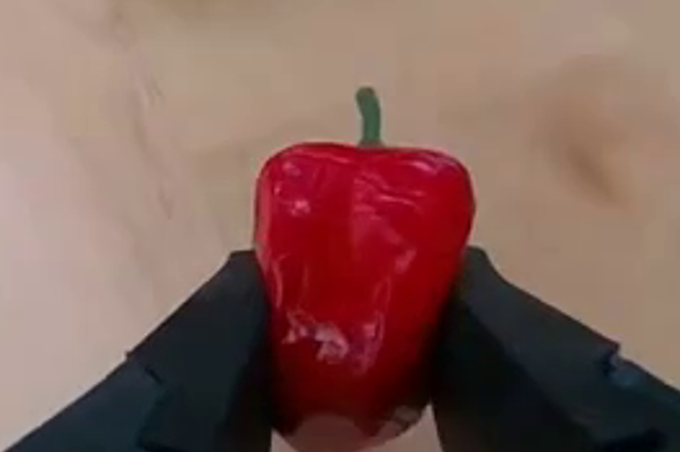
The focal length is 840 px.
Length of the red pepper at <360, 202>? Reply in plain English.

The overall length of the red pepper at <360, 202> works out to 0.034 m.

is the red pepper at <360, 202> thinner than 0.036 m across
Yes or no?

yes

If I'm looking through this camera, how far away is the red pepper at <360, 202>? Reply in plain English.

The red pepper at <360, 202> lies at roughly 0.087 m from the camera.

